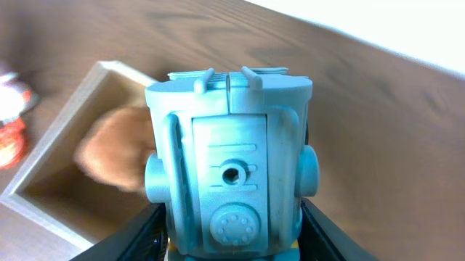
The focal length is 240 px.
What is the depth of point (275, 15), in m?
0.445
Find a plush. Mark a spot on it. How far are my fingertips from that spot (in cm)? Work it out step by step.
Where the fingertips would meet: pixel (229, 215), depth ≈ 9.5 cm
Plush: pixel (115, 148), depth ≈ 28.4 cm
Forward = object depth − fingertip depth = 28.4 − 9.5 = 18.9 cm
Right of the fingertips ≈ -13.9 cm
Down from the fingertips ≈ -1.1 cm
Straight-line distance = √(forward² + right² + down²) = √(18.9² + (-13.9)² + (-1.1)²) = 23.5 cm
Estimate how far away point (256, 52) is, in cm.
42.2
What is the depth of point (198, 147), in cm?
6.5
